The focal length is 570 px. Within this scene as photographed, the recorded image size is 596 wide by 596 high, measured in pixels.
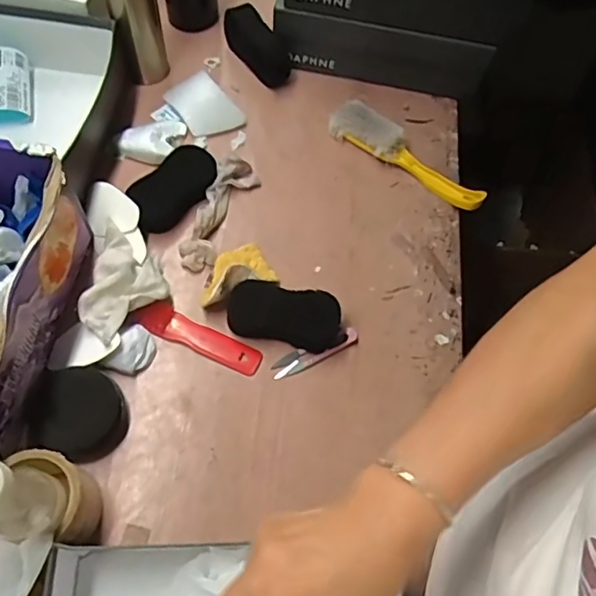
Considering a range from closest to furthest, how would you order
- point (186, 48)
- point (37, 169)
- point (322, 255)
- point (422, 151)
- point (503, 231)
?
point (37, 169)
point (322, 255)
point (422, 151)
point (186, 48)
point (503, 231)

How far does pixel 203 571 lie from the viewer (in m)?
0.487

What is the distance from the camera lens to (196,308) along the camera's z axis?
0.662 meters

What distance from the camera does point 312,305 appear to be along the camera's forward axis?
640 millimetres

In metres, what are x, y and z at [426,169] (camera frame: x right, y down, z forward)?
(0.169, -0.168, 0.753)

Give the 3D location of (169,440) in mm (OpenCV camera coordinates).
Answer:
(-135, 150, 590)

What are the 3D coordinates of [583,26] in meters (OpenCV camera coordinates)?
(0.435, -0.413, 0.888)

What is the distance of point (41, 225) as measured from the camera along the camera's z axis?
538 mm

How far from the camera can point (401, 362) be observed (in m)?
0.647

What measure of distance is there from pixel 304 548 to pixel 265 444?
301 millimetres

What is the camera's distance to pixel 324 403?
24.35 inches

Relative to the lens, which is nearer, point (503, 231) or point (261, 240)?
point (261, 240)

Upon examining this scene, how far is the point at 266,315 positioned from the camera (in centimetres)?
64.1

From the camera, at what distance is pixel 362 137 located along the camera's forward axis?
2.472 feet

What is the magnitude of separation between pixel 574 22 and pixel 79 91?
74.1 centimetres

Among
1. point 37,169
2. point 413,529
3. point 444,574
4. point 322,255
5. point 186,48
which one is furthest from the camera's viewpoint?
point 186,48

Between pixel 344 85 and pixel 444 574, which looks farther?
pixel 344 85

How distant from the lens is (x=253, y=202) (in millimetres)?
728

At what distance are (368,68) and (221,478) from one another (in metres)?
0.582

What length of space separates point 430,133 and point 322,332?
1.111 ft

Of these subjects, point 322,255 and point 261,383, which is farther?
point 322,255

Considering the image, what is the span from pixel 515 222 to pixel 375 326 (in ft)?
3.046

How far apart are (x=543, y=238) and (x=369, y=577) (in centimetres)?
132.8
